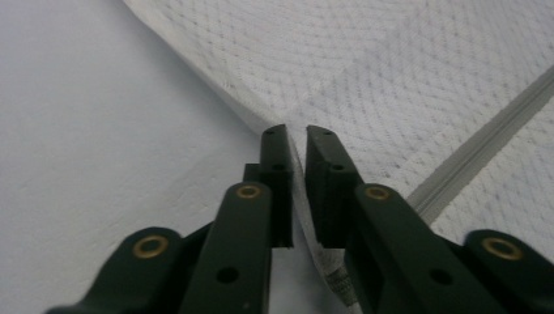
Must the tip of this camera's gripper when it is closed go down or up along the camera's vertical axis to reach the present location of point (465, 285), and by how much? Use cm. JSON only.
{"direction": "down", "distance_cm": 2.0}

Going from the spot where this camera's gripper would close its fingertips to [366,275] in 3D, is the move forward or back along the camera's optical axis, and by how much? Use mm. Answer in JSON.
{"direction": "back", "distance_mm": 42}

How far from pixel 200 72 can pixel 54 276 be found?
10.1 cm

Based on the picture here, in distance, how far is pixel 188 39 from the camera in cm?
14.0

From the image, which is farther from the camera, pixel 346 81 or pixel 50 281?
pixel 346 81

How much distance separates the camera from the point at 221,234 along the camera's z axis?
0.06m

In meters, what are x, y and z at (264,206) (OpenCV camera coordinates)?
(-0.003, 0.012, 0.070)

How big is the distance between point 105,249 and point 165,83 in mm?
76

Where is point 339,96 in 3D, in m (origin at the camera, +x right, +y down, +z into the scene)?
(0.029, -0.029, 0.134)

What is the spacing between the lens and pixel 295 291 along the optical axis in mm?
107

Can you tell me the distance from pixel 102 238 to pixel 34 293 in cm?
2.9

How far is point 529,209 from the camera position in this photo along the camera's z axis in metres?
0.12

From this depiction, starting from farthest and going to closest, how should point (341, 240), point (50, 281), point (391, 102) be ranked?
point (391, 102) > point (50, 281) > point (341, 240)

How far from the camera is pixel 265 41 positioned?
0.14m

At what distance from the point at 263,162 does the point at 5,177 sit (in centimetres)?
11.4

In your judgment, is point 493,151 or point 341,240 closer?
point 341,240

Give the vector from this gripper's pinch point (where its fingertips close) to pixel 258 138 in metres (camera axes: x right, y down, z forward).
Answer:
(-0.018, -0.010, 0.013)

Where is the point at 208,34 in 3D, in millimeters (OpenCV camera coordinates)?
(-34, -61, 142)

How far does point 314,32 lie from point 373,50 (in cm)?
3.1

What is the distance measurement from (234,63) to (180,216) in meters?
0.08

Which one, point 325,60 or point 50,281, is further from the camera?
point 325,60

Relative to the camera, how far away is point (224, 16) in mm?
144

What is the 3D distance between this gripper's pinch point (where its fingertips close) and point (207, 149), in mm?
42

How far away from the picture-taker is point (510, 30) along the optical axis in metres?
0.15

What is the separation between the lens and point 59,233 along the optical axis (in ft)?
0.36

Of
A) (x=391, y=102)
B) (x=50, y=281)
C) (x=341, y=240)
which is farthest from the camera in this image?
(x=391, y=102)

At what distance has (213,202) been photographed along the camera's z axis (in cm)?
11.6
